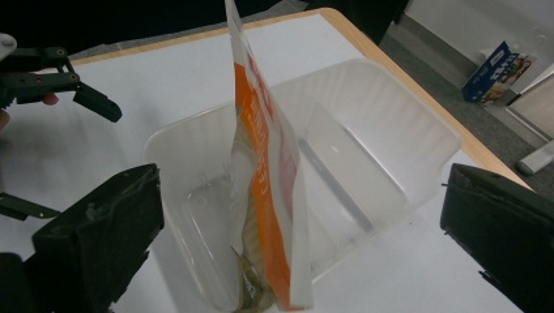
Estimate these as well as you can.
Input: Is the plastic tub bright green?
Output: No, it's translucent white.
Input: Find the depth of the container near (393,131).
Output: It's about 29.0 centimetres away.
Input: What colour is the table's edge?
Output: The table's edge is a light wood brown.
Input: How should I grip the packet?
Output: Pinch it gently across its thin sides so the flexible packaging isn't crushed or torn.
